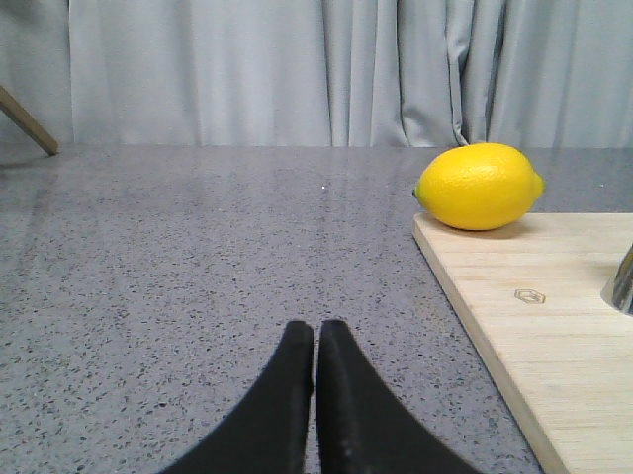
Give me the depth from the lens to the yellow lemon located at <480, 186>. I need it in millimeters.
Looks like 347 mm.

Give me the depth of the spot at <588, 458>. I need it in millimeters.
Looks like 183 mm.

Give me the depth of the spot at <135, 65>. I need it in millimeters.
Looks like 671 mm.

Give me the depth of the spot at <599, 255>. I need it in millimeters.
Looks like 347 mm.

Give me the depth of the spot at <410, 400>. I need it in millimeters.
Looks like 235 mm.

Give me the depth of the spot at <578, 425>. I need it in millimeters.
Looks like 198 mm.

